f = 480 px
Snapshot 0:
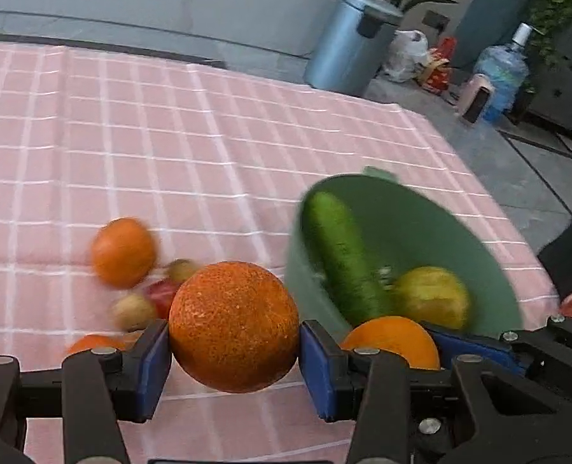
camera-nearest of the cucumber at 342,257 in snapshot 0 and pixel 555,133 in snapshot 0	The cucumber at 342,257 in snapshot 0.
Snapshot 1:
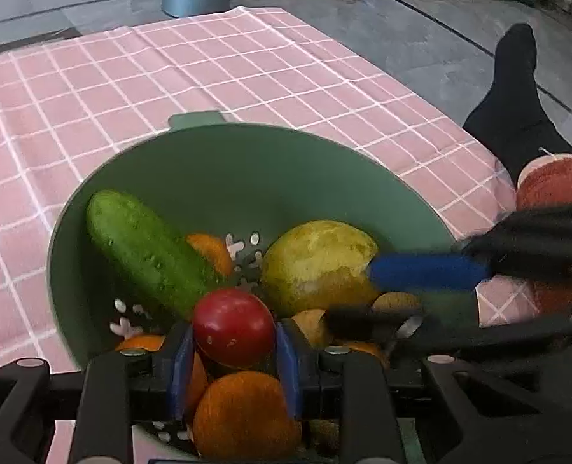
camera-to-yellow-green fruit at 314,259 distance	238mm.
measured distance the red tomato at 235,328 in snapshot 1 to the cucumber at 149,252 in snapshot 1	75mm.
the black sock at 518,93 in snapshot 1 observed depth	461mm.
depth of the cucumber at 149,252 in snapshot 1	198mm.
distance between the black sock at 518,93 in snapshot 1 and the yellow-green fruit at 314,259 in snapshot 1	367mm.
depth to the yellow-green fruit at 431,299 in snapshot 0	343mm.
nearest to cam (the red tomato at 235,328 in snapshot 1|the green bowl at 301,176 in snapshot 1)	The red tomato.
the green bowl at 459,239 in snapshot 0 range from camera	386mm.
